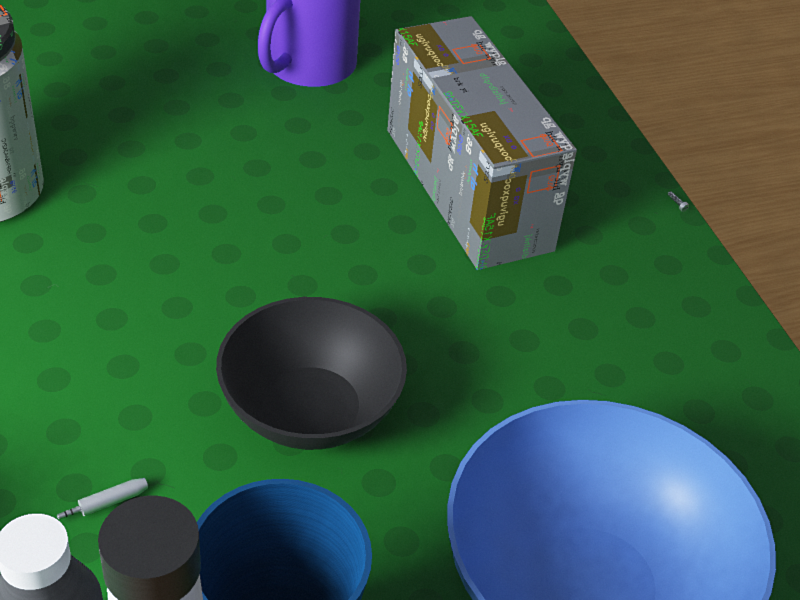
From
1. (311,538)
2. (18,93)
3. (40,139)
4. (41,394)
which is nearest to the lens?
(311,538)

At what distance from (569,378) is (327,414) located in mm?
165

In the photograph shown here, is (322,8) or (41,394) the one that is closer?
(41,394)

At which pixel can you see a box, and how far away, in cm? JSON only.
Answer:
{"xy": [479, 141], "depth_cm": 87.3}

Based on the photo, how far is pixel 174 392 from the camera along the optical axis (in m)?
0.82

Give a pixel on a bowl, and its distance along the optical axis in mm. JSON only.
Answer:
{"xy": [311, 371], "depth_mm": 838}

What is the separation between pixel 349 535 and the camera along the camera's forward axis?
0.64 m

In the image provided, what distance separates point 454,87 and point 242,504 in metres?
0.39

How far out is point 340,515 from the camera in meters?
0.64

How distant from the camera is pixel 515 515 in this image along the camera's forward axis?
0.76 metres

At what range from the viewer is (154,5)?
113.2 cm

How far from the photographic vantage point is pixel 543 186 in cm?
88.8

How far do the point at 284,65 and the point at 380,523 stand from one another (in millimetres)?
434

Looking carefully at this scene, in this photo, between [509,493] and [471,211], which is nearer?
[509,493]

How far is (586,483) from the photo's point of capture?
0.78 m

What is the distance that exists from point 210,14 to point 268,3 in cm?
11.0

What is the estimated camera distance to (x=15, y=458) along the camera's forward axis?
2.550 feet

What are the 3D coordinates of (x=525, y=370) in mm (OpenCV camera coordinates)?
(83, 47, 858)

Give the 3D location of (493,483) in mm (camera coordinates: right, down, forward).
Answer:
(55, 107, 753)
